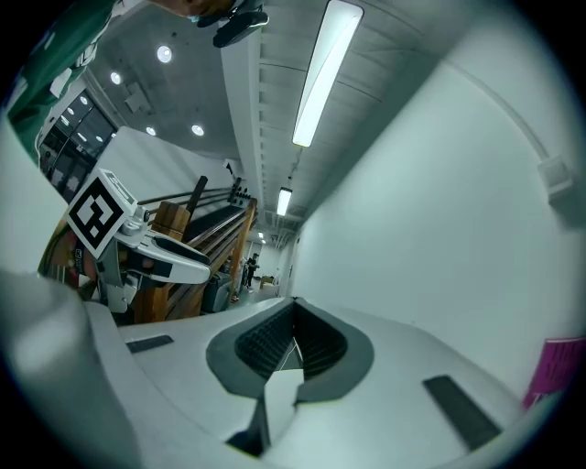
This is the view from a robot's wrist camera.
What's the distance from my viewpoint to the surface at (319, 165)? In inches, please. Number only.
73.8
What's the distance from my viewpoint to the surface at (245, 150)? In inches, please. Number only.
63.8
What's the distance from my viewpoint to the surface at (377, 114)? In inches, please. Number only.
34.9
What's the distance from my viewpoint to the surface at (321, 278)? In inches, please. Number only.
56.6
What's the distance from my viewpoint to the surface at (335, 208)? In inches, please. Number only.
60.8
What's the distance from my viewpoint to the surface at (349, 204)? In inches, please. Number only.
48.1
